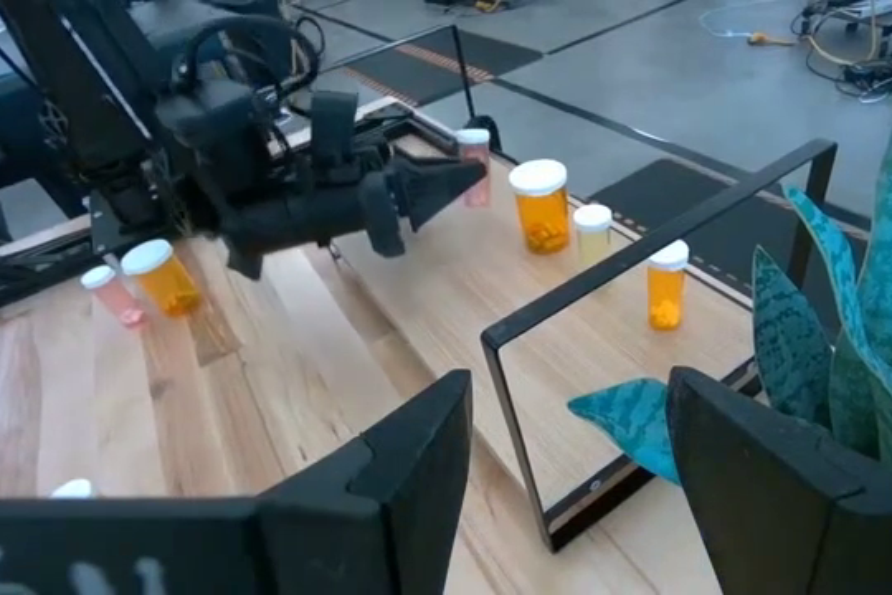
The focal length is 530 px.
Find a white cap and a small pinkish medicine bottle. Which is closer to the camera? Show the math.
White cap: at (536, 179), depth ~ 40.9 cm
Small pinkish medicine bottle: at (103, 281), depth ~ 50.5 cm
Comparison: 40.9 < 50.5
Answer: white cap
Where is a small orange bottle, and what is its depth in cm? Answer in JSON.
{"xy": [668, 323], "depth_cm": 35.9}
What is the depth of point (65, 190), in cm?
90.7
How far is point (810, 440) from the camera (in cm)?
7.2
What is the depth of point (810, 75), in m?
2.811
